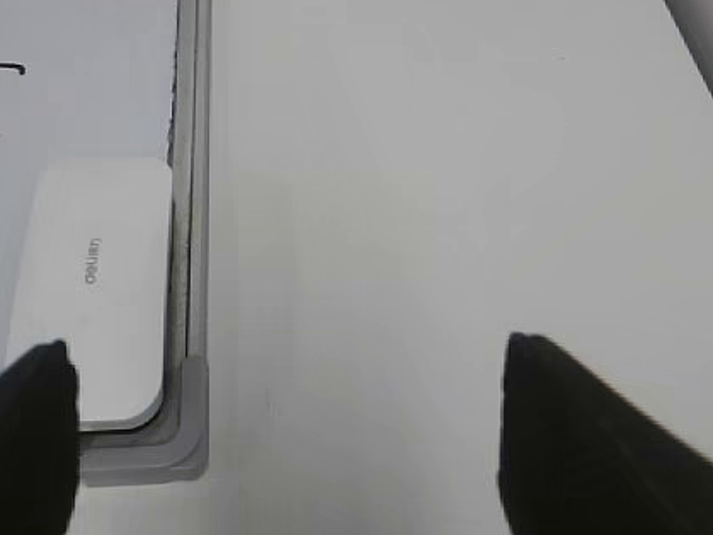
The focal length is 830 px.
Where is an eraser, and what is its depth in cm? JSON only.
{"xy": [92, 287], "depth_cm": 35.7}
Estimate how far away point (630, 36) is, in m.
0.508
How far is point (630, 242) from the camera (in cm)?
41.6
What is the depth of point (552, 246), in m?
0.414
